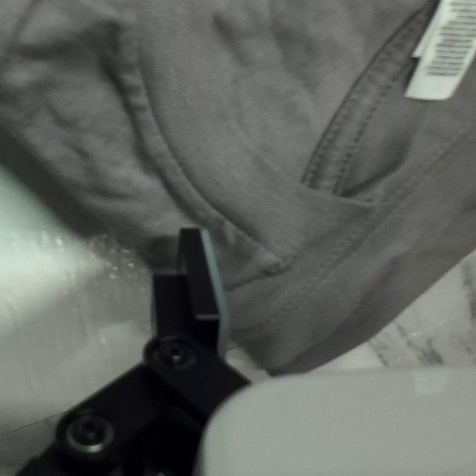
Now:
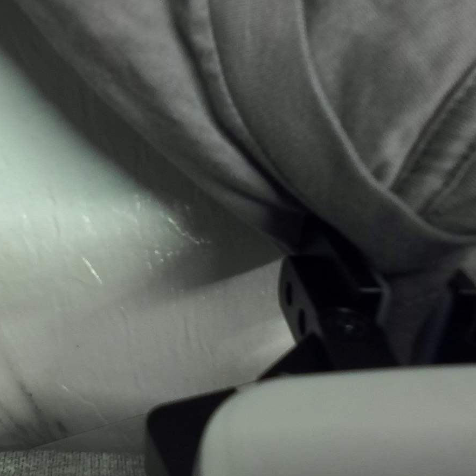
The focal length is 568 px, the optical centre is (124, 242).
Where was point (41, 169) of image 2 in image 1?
out of view
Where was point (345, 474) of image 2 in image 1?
on the gripper
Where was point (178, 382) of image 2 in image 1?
[75, 383]
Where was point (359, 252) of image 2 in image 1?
moved
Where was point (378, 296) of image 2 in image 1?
on the gripper
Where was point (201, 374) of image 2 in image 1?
[100, 372]
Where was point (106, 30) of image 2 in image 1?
moved
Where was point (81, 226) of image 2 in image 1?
out of view
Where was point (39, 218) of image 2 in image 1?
out of view
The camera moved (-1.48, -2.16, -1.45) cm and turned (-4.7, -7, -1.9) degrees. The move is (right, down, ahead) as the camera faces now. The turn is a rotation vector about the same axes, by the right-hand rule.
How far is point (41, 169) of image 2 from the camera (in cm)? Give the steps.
In image 1: out of view, so can't triangulate
Estimated depth ≈ 17.8 cm
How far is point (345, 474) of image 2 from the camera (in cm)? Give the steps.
In image 1: it moves with the camera, so can't triangulate
Estimated depth ≈ 6.7 cm
